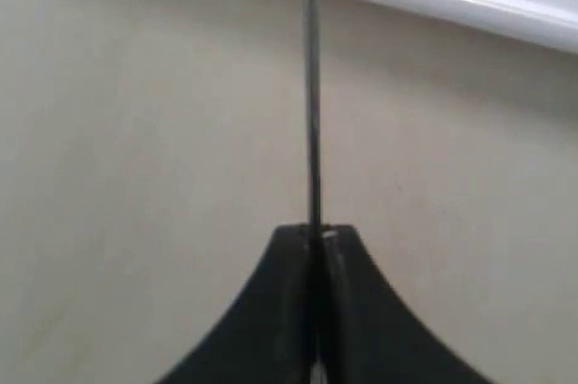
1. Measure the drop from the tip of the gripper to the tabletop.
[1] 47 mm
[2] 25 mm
1
